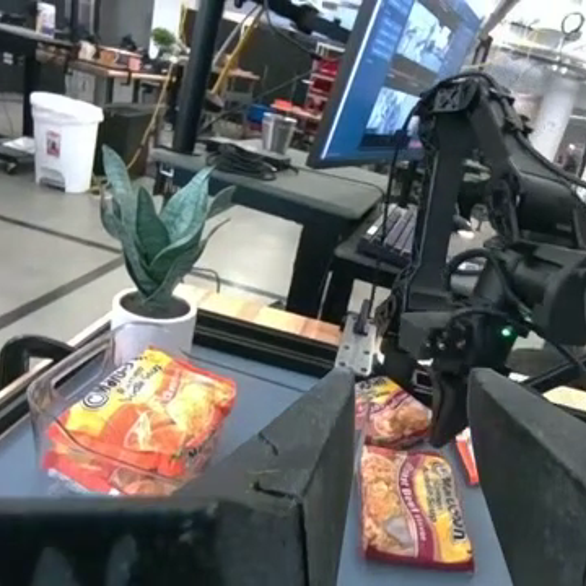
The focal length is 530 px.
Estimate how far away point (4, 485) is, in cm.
42.8
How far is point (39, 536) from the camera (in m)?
0.035
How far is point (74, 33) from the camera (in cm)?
393.2
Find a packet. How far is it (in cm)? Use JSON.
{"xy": [414, 528], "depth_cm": 46.0}
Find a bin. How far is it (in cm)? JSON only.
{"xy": [65, 116], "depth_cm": 337.4}
